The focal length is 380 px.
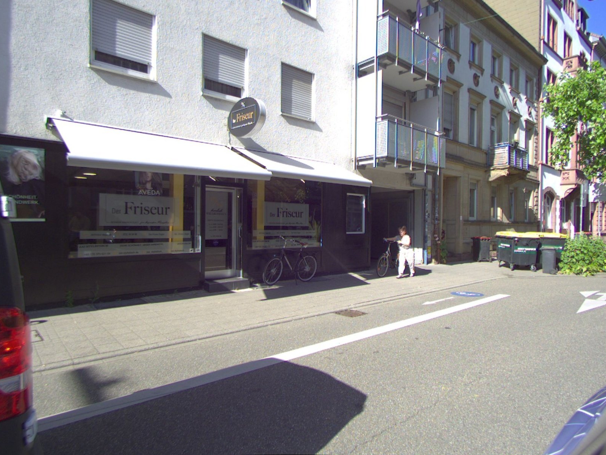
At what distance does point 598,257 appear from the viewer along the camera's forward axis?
44.2 ft

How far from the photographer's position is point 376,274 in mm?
11351

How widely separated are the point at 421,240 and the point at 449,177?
3830mm

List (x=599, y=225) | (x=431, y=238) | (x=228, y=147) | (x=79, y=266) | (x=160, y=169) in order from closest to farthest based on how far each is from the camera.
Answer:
(x=160, y=169) → (x=79, y=266) → (x=228, y=147) → (x=431, y=238) → (x=599, y=225)

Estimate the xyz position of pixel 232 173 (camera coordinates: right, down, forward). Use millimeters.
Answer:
(-1242, -910, 6577)

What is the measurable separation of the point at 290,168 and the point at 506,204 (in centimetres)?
1565

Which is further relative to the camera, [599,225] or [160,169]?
[599,225]

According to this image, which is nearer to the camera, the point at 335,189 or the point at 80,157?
the point at 80,157

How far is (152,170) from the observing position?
223 inches

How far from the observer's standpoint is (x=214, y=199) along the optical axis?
885cm

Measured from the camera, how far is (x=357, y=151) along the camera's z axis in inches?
449

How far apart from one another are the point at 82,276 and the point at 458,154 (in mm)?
14354

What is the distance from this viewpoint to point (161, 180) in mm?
7829

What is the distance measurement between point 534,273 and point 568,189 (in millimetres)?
16435

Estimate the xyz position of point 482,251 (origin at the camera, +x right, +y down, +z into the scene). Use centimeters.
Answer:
(753, 98, 1614)

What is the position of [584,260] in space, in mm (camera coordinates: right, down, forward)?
(9627, 1092, 13301)

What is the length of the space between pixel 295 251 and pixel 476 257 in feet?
33.9

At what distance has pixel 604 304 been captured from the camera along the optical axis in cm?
769

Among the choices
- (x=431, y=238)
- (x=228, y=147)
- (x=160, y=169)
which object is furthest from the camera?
(x=431, y=238)

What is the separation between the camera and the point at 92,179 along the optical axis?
1446 cm

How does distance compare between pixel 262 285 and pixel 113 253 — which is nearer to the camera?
pixel 113 253

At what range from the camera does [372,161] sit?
1130 cm

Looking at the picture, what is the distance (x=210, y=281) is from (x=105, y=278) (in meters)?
2.11
